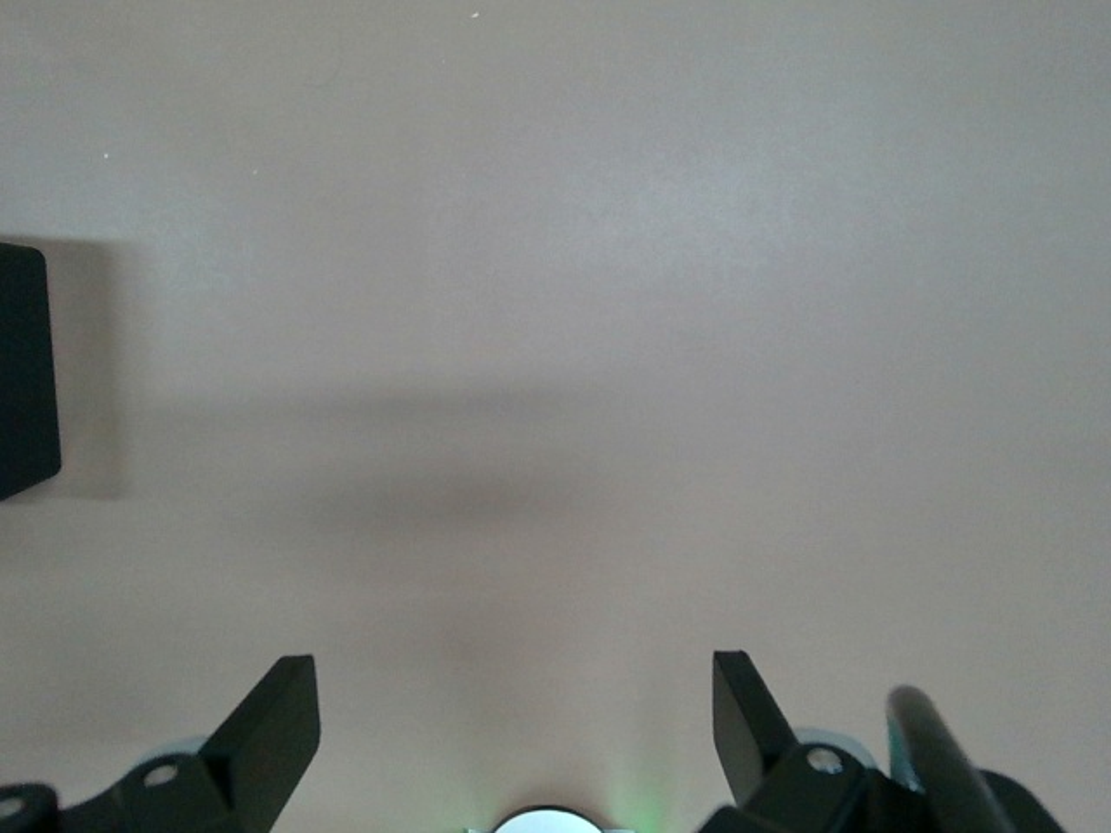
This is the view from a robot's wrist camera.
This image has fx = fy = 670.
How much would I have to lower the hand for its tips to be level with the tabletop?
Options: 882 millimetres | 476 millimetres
476 millimetres

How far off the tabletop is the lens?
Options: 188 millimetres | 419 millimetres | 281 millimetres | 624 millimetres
624 millimetres

